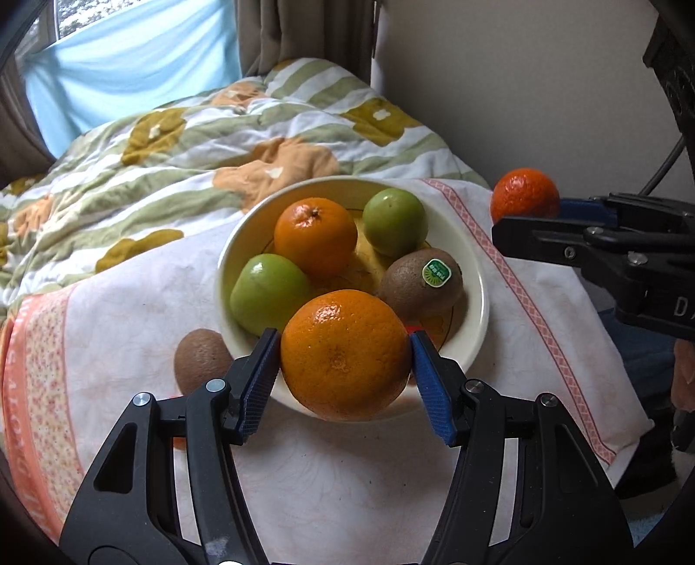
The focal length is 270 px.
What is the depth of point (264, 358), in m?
0.092
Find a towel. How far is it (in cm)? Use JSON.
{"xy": [331, 493], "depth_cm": 12.7}
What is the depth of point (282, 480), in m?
0.129
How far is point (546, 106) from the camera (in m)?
0.454
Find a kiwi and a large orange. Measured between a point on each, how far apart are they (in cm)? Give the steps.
Kiwi: pixel (411, 297), depth ≈ 17.0 cm
Large orange: pixel (346, 353), depth ≈ 9.4 cm
Offset across the image ≈ 4.4 cm
Depth offset = 17.0 - 9.4 = 7.6 cm
Total distance = √(offset across the image² + depth offset²) = √(4.4² + 7.6²) = 8.8 cm
